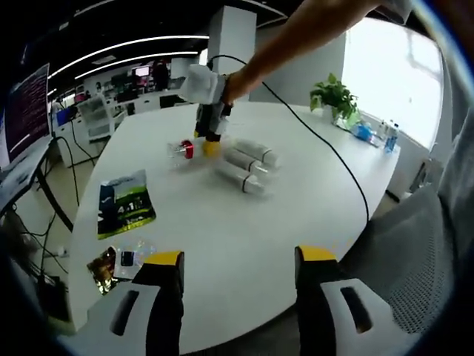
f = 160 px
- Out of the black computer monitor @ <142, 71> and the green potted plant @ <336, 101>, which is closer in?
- the green potted plant
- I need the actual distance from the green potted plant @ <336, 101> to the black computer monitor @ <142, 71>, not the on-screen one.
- ~198.4 inches
